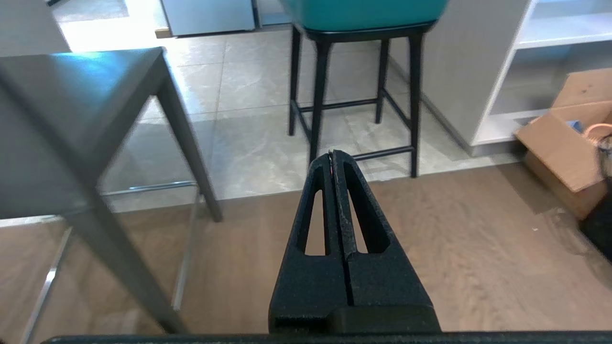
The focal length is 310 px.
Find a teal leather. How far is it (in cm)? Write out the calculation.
Location: (319, 15)
Endpoints: (289, 15), (440, 15)
Size in pixels = 440 − 289 = 151 px
True size ≈ 38.4 cm
Distance = focal length × true size ÷ size in pixels = 310 × 38.4 ÷ 151 = 78.8 cm
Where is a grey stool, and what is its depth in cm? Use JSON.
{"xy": [75, 94], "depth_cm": 48.3}
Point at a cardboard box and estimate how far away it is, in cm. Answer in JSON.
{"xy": [562, 155], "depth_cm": 96.6}
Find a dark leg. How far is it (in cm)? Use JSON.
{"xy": [383, 62], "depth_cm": 120.3}
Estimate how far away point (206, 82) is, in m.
1.778
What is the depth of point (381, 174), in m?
1.179
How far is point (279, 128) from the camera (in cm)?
143.1
